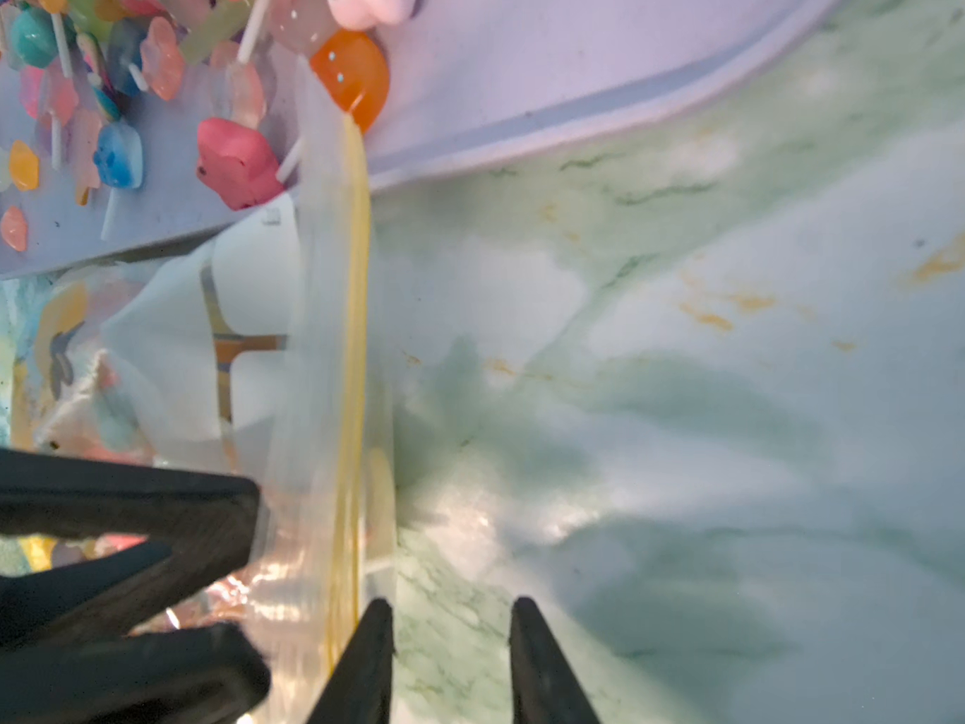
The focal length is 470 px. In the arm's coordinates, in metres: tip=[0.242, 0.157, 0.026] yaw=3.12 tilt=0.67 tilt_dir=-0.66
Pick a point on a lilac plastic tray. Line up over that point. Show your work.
Lilac plastic tray: at (560, 42)
Where the gripper would land: (487, 577)
Offset right in the picture: about 0.017 m
Offset up in the picture: about 0.106 m
Picture right, in the arm's axes = (cos(yaw), sin(yaw)) = (cos(3.12), sin(3.12)) = (-1.000, 0.022)
Picture up, in the arm's axes = (-sin(yaw), cos(yaw)) = (-0.022, -1.000)
Move = offset right * picture right + offset up * picture up = 0.017 * (-1.000, 0.022) + 0.106 * (-0.022, -1.000) = (-0.019, -0.106) m
Target = tip + move = (0.242, 0.157) + (-0.019, -0.106) = (0.223, 0.051) m
Length of the move = sqrt((-0.019)^2 + (-0.106)^2) = 0.108 m
Lined up to begin with (within 0.02 m)? 0.108 >= 0.02, so no
